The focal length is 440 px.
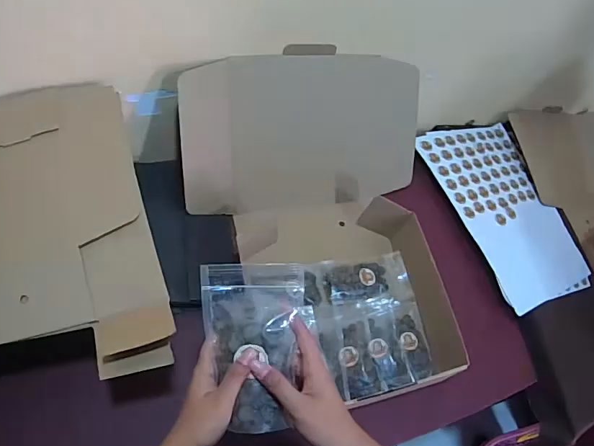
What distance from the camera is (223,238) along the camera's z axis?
79.2 cm

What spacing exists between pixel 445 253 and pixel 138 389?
626mm

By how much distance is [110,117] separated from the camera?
2.043 feet

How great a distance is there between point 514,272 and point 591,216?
468 mm

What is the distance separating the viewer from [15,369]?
550mm

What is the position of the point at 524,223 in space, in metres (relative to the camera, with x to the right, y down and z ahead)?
(0.545, 0.003, 0.956)

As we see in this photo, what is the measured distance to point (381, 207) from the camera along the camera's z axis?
2.752 ft

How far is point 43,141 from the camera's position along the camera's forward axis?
582 millimetres

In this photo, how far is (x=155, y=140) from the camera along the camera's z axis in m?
0.798

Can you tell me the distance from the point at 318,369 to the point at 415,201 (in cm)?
60.8

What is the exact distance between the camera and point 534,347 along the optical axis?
31.59 inches

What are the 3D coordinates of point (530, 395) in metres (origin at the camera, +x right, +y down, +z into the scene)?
(0.506, 0.366, 0.798)

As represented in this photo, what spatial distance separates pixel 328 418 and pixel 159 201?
1.739 ft

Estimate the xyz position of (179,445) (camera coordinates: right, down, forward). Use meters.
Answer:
(-0.109, 0.214, 0.374)

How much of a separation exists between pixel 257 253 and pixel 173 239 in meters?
0.152

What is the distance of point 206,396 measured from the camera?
0.390 metres

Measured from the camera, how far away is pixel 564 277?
0.896m
